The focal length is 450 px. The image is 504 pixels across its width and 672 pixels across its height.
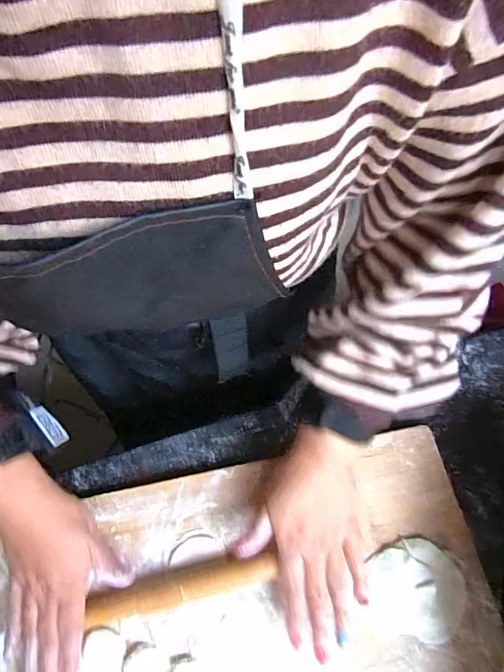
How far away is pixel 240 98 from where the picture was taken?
0.157 m

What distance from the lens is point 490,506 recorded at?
448mm

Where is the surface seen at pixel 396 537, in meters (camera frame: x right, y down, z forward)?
(0.136, 0.191, 0.427)

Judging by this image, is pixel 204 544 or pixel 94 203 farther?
pixel 204 544

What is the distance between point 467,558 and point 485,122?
0.382 m

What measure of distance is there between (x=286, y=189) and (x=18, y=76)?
0.107 metres

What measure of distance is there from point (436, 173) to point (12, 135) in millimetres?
200

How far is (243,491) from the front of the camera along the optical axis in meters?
0.446

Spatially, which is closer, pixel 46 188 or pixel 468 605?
pixel 46 188

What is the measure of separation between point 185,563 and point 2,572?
0.575ft

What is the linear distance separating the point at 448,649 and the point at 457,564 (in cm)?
6.9

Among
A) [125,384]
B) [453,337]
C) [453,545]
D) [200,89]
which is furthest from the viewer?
[125,384]

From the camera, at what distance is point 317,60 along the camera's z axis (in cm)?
15.6

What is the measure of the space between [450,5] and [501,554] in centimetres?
44.6

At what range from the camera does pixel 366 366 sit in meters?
0.332

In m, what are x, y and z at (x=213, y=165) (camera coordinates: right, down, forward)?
(-0.015, -0.067, 0.176)

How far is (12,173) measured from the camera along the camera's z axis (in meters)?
0.172

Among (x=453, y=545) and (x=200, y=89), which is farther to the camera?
(x=453, y=545)

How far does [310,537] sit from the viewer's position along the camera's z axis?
39.0 cm

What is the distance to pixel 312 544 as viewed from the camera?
0.390 m

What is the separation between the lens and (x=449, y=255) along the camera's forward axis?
0.260m

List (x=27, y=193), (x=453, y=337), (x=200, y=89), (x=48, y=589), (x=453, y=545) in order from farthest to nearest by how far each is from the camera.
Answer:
(x=453, y=545) > (x=48, y=589) > (x=453, y=337) > (x=27, y=193) > (x=200, y=89)

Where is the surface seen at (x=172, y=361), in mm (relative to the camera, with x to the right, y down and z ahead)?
(-90, 29, 506)
